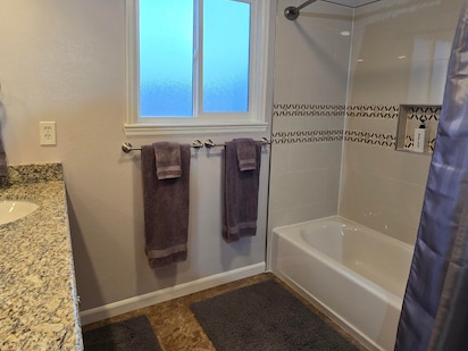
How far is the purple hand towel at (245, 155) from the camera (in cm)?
194.2
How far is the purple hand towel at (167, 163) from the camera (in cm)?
170.1
